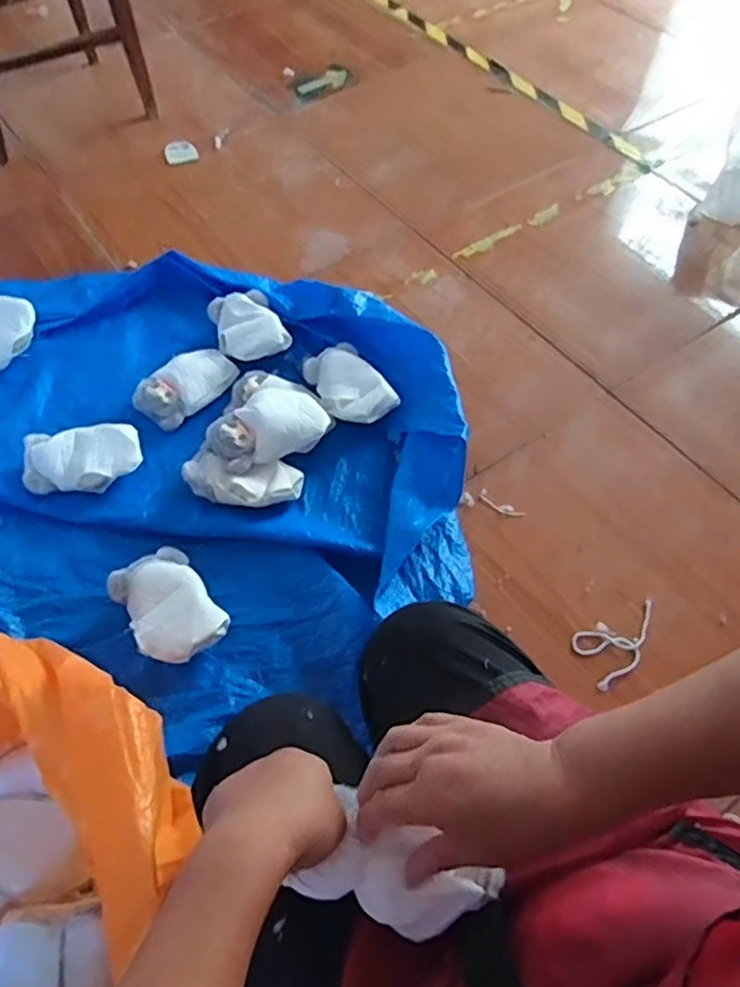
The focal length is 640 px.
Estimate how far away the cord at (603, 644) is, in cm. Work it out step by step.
Edges: (570, 648), (653, 609)
Physical size ≈ 13.5 cm
Apparent size = √((653 - 570)² + (648 - 609)²) = 92 px
Distance = focal length · physical size / apparent size = 640 · 13.5 / 92 = 93.9 cm
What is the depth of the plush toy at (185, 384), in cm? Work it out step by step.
Edges: (144, 416), (225, 356)
Physical size ≈ 18.1 cm
Apparent size = √((225 - 144)² + (416 - 356)²) = 101 px
Distance = focal length · physical size / apparent size = 640 · 18.1 / 101 = 114.7 cm
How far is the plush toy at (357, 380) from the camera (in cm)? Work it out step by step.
Edges: (323, 349), (376, 422)
Physical size ≈ 16.0 cm
Apparent size = √((376 - 323)² + (422 - 349)²) = 90 px
Distance = focal length · physical size / apparent size = 640 · 16.0 / 90 = 113.8 cm
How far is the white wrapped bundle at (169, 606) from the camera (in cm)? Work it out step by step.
Edges: (137, 560), (199, 653)
Physical size ≈ 16.2 cm
Apparent size = √((199 - 137)² + (653 - 560)²) = 112 px
Distance = focal length · physical size / apparent size = 640 · 16.2 / 112 = 92.6 cm
